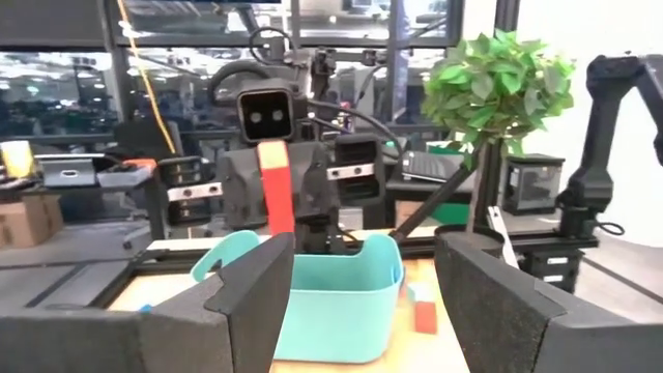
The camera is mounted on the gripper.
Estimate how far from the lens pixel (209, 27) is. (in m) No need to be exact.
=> about 3.2 metres
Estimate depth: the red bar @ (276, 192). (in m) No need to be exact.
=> about 0.2 metres
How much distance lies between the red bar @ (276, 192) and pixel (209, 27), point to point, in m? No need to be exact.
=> about 3.6 metres
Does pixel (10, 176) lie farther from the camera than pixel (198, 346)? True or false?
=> true
